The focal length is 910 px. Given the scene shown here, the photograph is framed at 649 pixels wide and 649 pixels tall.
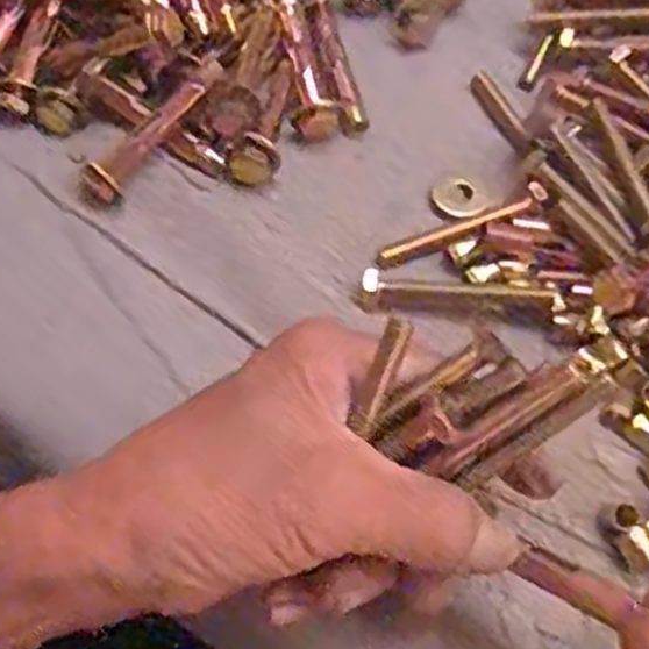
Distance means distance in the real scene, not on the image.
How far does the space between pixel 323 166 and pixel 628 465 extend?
15.4 centimetres

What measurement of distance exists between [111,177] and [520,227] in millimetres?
146

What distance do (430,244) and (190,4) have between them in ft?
0.423

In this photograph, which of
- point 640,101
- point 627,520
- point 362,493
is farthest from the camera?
point 640,101

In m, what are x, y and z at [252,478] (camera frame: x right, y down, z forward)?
(-0.018, 0.037, 0.219)

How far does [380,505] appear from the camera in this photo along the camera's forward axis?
219 millimetres

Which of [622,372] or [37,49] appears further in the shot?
[37,49]

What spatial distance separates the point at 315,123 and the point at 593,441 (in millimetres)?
152

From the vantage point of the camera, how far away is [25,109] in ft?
1.102

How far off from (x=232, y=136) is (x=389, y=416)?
0.143 m

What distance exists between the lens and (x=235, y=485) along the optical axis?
0.218 meters

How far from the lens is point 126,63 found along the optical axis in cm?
34.1

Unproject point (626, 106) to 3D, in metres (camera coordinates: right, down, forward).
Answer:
(0.112, -0.081, 0.350)

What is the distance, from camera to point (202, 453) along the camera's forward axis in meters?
0.222

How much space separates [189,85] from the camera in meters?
0.327

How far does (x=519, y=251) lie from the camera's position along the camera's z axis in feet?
1.049

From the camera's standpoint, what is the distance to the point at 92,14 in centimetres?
33.6

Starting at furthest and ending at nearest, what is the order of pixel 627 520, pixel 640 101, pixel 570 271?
1. pixel 640 101
2. pixel 570 271
3. pixel 627 520

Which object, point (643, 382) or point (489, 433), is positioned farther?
point (643, 382)

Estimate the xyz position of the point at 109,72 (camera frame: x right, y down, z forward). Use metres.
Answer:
(-0.080, -0.094, 0.341)

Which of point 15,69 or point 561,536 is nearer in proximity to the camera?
point 561,536

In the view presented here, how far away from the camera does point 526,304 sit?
313mm
